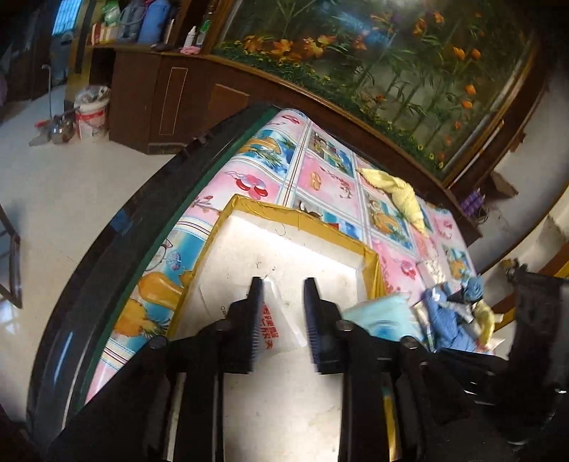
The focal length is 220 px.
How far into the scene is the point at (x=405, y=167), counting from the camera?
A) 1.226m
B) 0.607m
A) 1.226m
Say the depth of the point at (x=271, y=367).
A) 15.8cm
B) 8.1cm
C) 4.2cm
A) 15.8cm
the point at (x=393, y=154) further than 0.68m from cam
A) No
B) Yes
B) Yes
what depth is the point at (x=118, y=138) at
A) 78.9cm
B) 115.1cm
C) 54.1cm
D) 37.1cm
B) 115.1cm
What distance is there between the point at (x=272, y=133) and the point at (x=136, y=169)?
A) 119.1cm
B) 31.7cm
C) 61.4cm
A) 119.1cm
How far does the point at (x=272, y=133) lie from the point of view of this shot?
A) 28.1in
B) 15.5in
B) 15.5in
